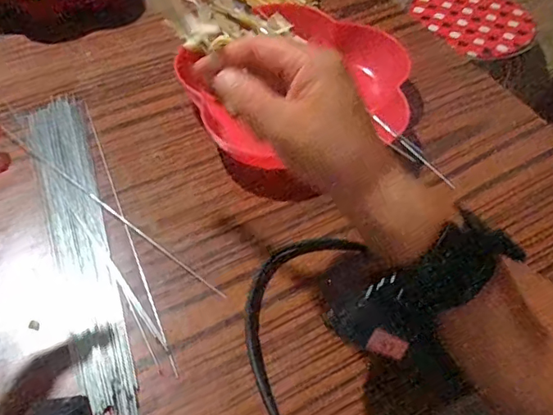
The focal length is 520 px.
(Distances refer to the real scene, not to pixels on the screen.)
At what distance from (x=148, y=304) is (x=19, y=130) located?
8.35 inches

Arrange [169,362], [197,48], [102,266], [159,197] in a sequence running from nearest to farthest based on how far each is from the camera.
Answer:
[169,362] → [102,266] → [159,197] → [197,48]

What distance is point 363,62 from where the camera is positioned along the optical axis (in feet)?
1.681

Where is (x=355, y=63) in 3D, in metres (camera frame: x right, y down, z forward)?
(0.078, -0.142, 0.516)

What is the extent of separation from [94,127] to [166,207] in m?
0.114

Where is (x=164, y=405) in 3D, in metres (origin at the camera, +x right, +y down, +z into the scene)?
(-0.069, 0.121, 0.314)

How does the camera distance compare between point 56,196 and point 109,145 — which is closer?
point 56,196

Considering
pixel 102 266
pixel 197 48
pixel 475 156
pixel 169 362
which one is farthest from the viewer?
pixel 475 156

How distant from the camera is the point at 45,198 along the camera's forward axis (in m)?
0.401

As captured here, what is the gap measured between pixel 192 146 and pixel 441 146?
0.255 meters

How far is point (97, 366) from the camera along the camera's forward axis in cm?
32.1

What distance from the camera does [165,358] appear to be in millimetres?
332

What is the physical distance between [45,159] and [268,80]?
0.765 feet

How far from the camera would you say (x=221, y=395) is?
0.320m

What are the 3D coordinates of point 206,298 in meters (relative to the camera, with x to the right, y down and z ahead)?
(-0.049, 0.063, 0.356)

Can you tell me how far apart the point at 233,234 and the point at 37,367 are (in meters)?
0.155

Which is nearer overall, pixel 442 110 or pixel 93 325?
pixel 93 325

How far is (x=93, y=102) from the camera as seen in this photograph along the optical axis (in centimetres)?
47.6

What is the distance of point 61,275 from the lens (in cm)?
35.8

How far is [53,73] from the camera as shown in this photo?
50.3 centimetres

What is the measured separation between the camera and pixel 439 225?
282mm

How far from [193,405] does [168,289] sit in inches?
3.18

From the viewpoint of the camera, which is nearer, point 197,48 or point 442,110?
point 197,48
